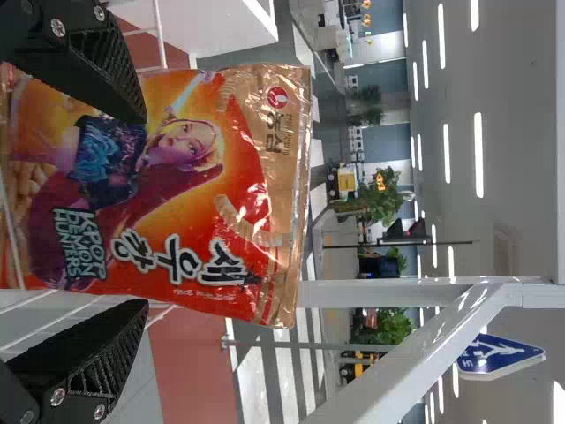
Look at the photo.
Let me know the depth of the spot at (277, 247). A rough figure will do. approx. 21 cm
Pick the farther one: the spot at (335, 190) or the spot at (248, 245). the spot at (335, 190)
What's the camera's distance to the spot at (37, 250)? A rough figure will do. approx. 23 cm
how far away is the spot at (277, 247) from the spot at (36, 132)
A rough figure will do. approx. 17 cm
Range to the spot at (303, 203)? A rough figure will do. approx. 23 cm
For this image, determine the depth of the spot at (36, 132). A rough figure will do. approx. 21 cm
